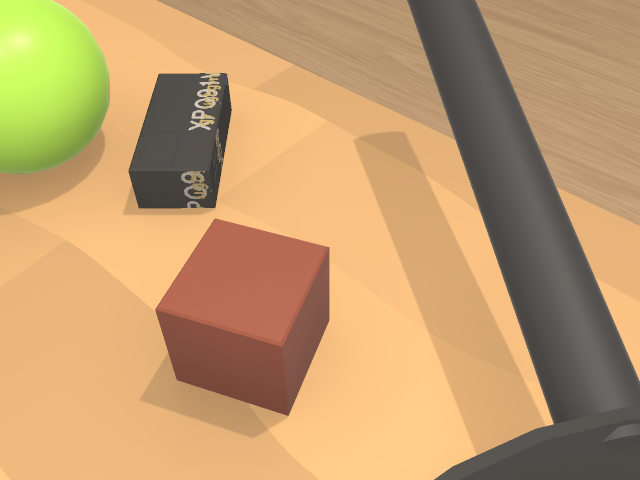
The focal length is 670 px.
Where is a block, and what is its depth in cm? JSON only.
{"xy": [247, 314], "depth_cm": 17.8}
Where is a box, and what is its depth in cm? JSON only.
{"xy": [182, 142], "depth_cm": 25.5}
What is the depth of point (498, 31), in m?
1.967
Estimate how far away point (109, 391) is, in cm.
20.4
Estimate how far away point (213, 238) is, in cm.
19.7
